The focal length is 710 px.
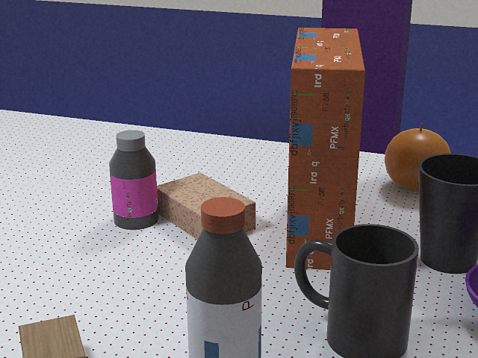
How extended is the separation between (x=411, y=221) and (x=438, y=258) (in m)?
0.106

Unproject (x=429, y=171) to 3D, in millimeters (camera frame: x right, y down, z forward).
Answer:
(187, -7, 701)

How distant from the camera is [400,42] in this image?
1902 millimetres

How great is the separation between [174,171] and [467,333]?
439 millimetres

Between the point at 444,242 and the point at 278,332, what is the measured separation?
18.8 centimetres

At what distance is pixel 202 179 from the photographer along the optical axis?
2.668 feet

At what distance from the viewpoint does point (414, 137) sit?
0.830m

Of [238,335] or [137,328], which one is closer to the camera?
[238,335]

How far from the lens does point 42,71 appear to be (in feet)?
12.114

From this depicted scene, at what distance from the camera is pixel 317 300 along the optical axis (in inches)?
23.78

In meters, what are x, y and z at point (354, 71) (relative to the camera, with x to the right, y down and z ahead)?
(0.099, -0.092, 0.611)

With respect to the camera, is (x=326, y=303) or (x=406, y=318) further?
(x=326, y=303)

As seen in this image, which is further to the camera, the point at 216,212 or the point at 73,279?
the point at 73,279

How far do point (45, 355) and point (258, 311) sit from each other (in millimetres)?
164

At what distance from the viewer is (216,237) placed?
0.478 meters

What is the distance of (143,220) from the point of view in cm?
77.0

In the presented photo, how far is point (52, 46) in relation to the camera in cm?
417.9
